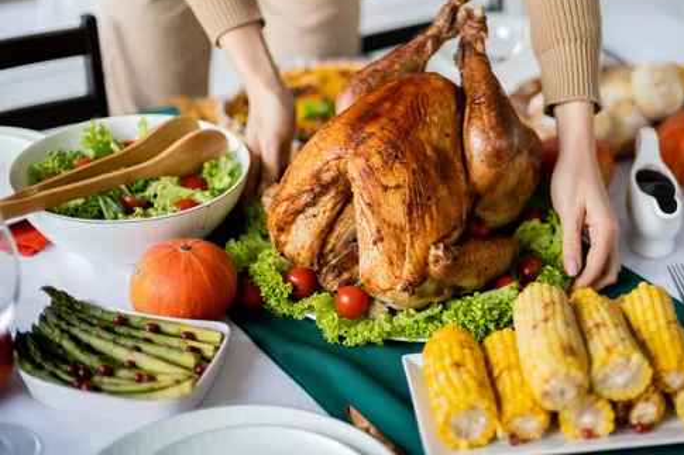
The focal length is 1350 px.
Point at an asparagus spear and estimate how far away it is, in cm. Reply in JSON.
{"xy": [136, 319], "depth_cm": 128.1}
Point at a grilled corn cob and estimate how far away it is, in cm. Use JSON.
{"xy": [550, 347], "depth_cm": 116.8}
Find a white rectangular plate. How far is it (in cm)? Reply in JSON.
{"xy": [129, 404], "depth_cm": 120.0}
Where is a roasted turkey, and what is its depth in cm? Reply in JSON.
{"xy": [411, 175], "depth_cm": 134.0}
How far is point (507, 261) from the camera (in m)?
1.396
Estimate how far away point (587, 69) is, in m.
1.557
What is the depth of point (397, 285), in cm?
131.6
